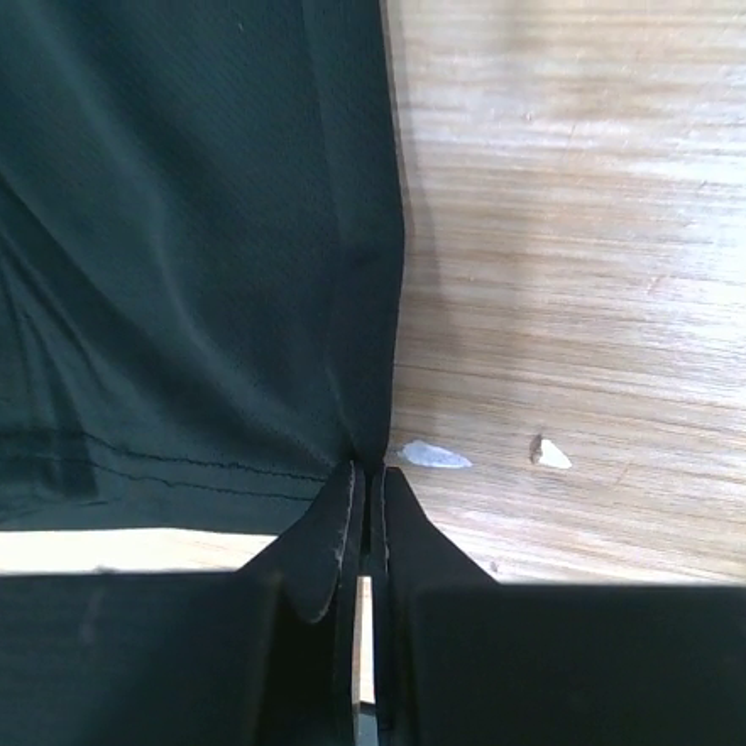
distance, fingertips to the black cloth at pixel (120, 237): 0.08 m
